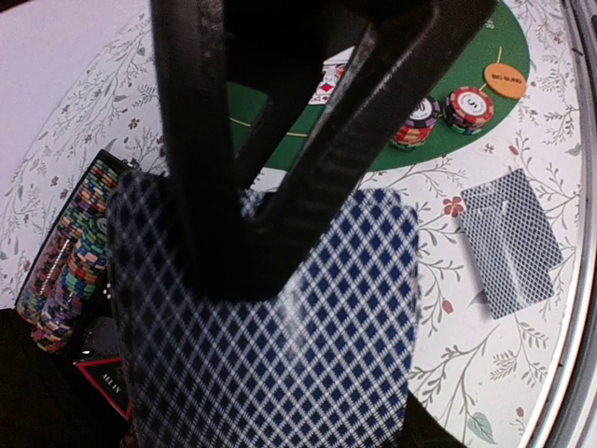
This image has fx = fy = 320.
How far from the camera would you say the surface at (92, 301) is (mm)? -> 237 mm.
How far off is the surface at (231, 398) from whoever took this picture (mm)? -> 48 mm.
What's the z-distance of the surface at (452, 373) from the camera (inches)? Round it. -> 7 in.
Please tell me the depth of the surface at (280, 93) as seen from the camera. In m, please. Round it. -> 0.11 m.
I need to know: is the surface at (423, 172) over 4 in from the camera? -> Yep.
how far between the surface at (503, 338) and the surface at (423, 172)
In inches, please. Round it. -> 6 in.
